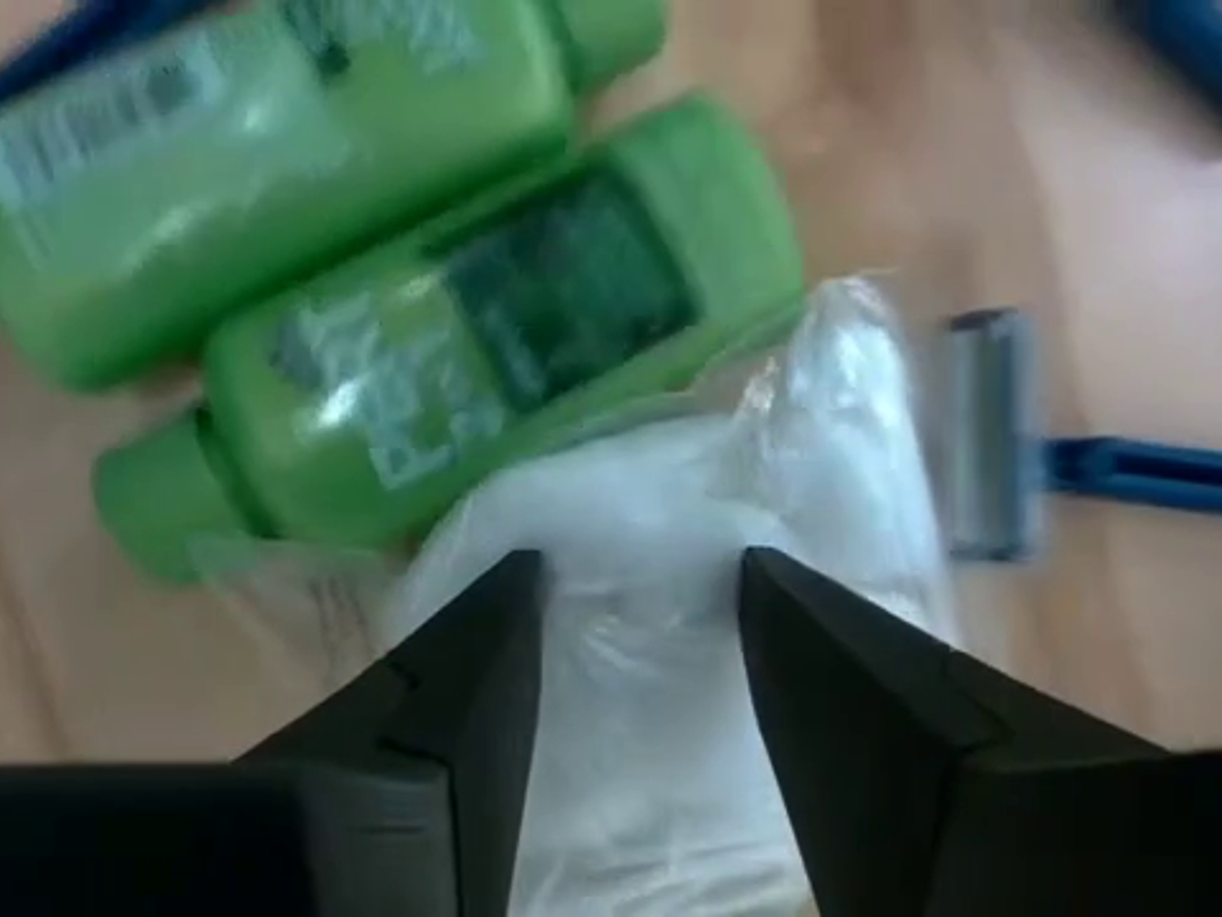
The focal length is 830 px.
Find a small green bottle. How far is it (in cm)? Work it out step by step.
Location: (551, 306)
Endpoints: (112, 531), (783, 200)
Span in the image = √((783 - 112)² + (531 - 200)²) = 748 px
True span ≈ 10.0 cm
Distance from the camera = focal length · true span / span in the image = 830 · 10.0 / 748 = 11.1 cm
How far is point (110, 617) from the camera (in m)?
0.13
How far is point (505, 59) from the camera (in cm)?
11.1
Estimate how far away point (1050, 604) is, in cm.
14.4
